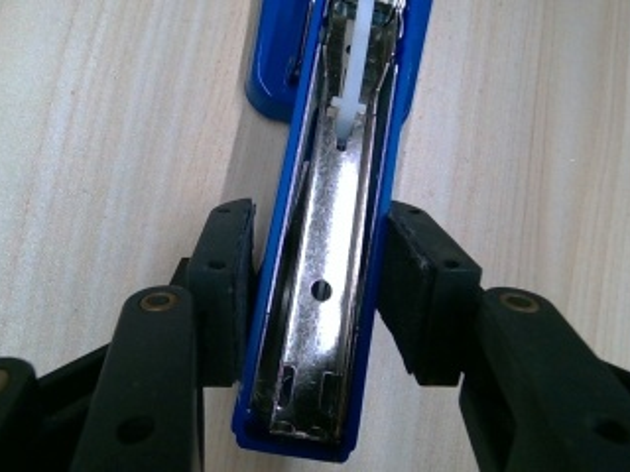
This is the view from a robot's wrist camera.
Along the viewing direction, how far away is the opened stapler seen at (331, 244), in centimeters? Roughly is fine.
approximately 9 centimeters
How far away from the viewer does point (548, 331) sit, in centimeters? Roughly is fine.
approximately 7 centimeters
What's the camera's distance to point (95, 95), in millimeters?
approximately 118 millimeters
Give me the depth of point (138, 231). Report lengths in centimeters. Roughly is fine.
approximately 12 centimeters
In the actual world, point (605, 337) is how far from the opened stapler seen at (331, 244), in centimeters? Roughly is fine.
approximately 11 centimeters
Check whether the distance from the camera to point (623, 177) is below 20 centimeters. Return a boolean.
true
